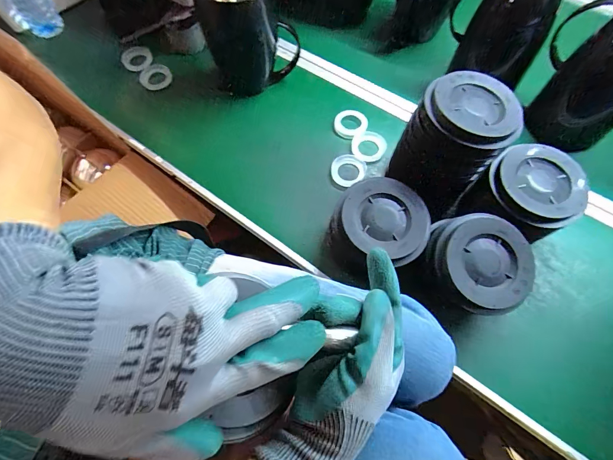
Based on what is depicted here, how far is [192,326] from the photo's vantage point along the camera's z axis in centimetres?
15.6

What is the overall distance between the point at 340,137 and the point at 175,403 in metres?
0.520

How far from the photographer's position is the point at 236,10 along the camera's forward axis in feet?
1.931

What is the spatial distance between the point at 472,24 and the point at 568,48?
151 millimetres

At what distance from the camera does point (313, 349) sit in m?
0.208

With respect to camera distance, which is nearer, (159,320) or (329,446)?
(159,320)

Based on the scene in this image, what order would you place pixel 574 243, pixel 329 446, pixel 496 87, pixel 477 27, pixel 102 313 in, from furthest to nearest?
pixel 477 27
pixel 574 243
pixel 496 87
pixel 329 446
pixel 102 313

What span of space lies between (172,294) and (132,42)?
2.490 ft

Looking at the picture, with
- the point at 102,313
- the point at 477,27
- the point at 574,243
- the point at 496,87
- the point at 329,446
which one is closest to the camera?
the point at 102,313

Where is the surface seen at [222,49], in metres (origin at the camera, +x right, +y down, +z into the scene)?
(-0.173, -0.374, 0.689)

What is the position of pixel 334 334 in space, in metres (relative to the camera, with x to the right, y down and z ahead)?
(0.020, 0.076, 0.241)

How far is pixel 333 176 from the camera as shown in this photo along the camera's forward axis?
559 mm

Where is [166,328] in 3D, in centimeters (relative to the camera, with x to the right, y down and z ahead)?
(-6.3, 4.4, 14.9)

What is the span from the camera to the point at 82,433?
147 mm

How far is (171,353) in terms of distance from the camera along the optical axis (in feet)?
0.491

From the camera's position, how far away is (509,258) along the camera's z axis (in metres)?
0.407

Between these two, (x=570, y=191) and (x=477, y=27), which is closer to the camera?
(x=570, y=191)

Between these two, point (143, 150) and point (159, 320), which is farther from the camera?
point (143, 150)

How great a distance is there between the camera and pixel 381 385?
236mm

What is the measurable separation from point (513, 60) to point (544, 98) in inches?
3.44

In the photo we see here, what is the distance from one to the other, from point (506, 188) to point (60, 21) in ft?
3.143

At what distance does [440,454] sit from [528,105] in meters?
0.616

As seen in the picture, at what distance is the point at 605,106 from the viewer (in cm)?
54.0
